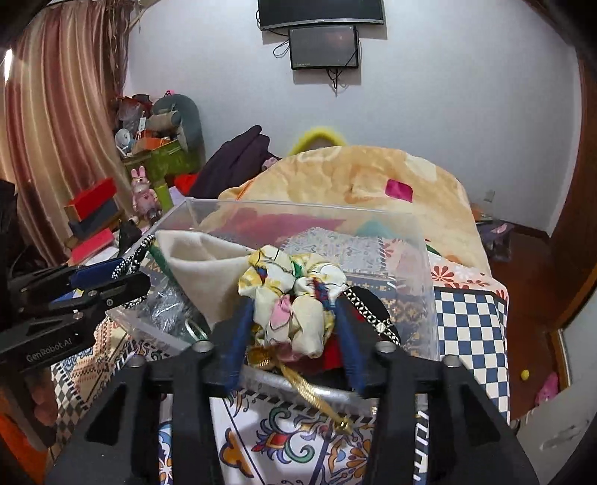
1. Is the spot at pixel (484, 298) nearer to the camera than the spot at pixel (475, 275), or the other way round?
The spot at pixel (484, 298).
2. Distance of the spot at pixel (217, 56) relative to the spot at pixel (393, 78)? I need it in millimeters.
1157 mm.
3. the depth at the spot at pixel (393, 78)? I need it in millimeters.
979 mm.
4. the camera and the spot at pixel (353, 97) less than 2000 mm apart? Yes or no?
Yes.
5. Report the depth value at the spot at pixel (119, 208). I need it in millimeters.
940 mm.
